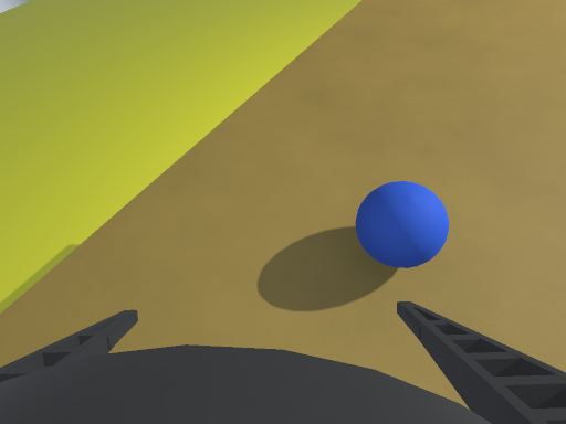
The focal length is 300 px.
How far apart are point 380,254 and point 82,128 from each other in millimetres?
2140

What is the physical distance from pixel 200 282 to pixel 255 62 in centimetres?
223.2

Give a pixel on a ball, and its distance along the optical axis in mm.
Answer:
[401,224], 121 mm

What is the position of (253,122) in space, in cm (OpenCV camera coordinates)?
(-2.2, -6.6, 22.2)

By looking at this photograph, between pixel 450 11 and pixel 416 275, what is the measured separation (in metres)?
0.297

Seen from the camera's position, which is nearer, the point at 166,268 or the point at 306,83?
the point at 166,268

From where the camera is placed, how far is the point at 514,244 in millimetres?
151

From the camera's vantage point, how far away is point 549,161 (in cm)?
18.1

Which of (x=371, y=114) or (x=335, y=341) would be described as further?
(x=371, y=114)

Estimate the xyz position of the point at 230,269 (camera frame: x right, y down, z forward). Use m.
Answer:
(-0.027, 0.030, 0.154)

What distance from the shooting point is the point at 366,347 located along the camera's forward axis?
0.129m

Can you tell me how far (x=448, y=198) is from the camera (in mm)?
171

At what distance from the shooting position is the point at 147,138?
5.586ft

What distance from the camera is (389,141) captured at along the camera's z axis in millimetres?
200

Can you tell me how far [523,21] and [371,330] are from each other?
329 mm

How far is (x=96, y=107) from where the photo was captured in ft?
6.283

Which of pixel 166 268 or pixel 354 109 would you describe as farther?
pixel 354 109

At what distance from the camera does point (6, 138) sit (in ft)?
5.885
